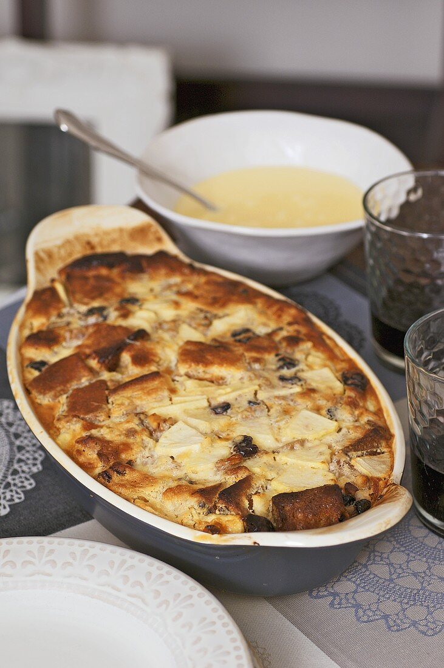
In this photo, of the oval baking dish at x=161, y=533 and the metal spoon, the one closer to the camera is the oval baking dish.
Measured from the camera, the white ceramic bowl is ninety-one centimetres away.
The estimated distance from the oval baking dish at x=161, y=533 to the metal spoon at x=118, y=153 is thirty-six centimetres.
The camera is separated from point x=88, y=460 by fifty-nine centimetres.
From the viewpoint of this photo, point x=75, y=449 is sixty centimetres away.
